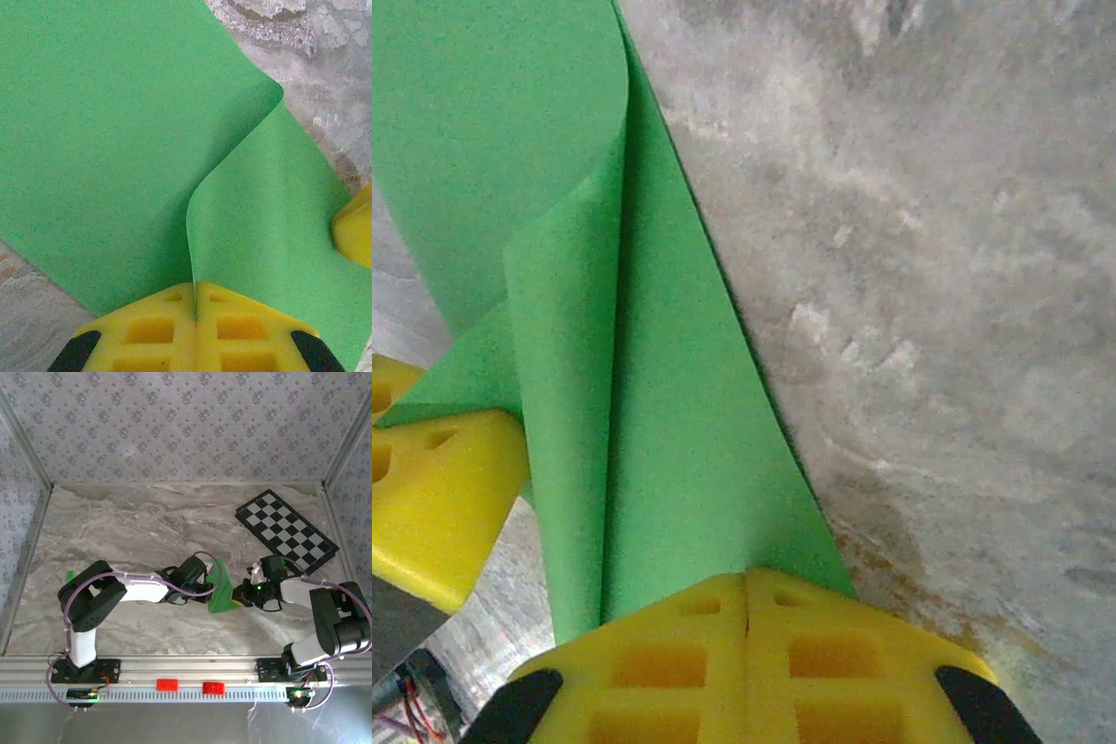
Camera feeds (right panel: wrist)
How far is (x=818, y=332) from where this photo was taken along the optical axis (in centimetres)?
6.7

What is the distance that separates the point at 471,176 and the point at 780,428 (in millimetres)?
79

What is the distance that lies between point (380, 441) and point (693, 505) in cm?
6.7

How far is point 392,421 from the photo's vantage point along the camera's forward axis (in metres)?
0.119

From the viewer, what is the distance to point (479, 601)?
9.28 inches

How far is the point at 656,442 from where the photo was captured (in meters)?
0.095

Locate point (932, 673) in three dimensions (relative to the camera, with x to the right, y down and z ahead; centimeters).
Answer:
(2.0, 3.1, 6.2)

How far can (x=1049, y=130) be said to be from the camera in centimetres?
4.5

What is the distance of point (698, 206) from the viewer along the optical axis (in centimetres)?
7.4

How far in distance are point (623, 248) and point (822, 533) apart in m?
0.047

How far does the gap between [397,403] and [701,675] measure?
0.083 meters

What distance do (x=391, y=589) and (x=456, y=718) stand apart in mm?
377

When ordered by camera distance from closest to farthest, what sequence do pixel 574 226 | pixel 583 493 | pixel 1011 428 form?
pixel 1011 428, pixel 574 226, pixel 583 493

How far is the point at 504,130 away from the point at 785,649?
0.089 m

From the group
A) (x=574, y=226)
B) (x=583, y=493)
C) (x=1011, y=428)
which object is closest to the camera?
(x=1011, y=428)

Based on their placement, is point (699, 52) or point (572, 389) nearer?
point (699, 52)

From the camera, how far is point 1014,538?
0.059 meters

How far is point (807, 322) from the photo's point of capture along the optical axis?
0.223 ft

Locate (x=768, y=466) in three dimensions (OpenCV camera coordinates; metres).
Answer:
(0.003, 0.013, 0.080)

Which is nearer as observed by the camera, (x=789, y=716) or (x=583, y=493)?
(x=789, y=716)

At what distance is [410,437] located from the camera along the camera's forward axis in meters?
0.118

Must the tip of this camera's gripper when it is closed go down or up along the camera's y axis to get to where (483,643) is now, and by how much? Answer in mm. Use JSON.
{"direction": "down", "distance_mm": 83}

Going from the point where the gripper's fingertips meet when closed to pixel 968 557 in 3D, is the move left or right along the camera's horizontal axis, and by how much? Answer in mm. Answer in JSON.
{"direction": "right", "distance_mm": 23}

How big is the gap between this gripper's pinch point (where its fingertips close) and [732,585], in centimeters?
1.0

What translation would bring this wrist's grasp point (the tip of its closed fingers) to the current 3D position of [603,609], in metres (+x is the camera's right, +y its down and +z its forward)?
(-0.032, 0.018, 0.042)

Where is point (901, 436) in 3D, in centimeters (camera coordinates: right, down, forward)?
(1.7, 0.7, 6.4)

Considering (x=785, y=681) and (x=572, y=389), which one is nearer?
(x=785, y=681)
